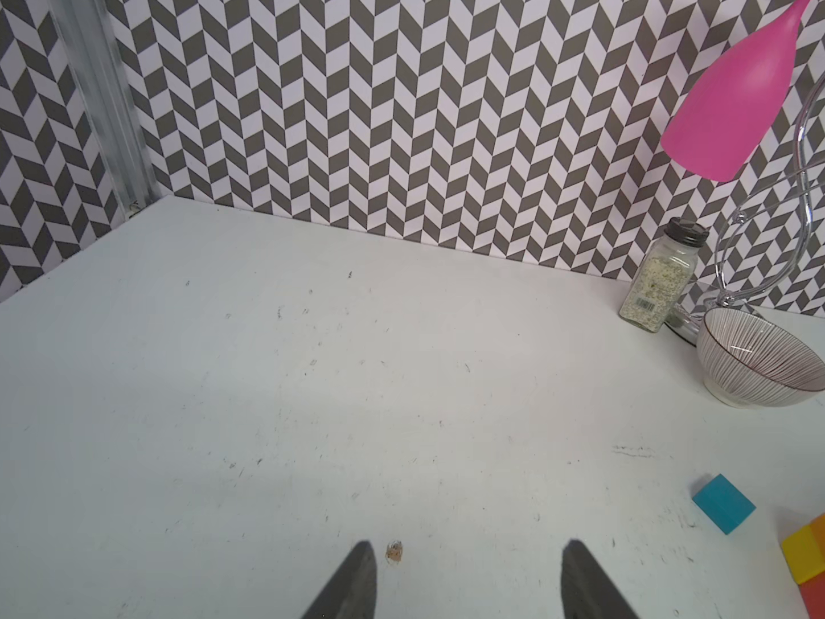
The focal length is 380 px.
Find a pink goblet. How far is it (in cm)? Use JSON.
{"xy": [730, 105], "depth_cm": 34.5}
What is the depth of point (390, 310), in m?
0.394
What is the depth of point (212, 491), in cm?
22.8
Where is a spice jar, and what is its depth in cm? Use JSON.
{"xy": [657, 282], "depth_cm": 42.9}
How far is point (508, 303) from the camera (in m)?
0.448
